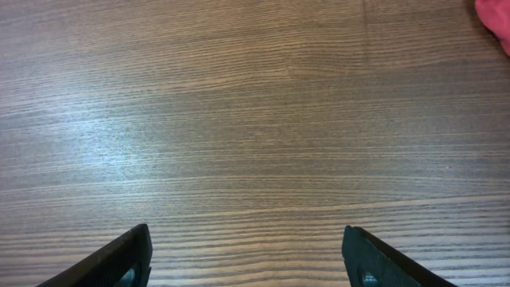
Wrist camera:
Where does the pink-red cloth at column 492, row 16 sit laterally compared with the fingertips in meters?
0.206 m to the right
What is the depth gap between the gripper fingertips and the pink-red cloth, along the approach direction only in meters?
0.177 m
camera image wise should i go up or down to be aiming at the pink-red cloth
Up
